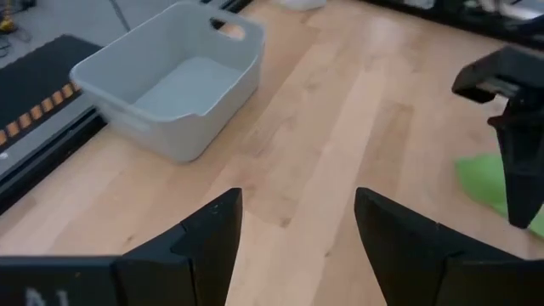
Input: what depth is the spot at [99, 39] at
Give it in cm. Reply in plain English.
Output: I'd estimate 177.8 cm.
Input: what depth is the spot at [225, 173] at
Give it in cm. Reply in plain English.
Output: I'd estimate 30.6 cm.
Input: what depth is the spot at [92, 12] at
Give it in cm. Reply in plain English.
Output: I'd estimate 195.2 cm.
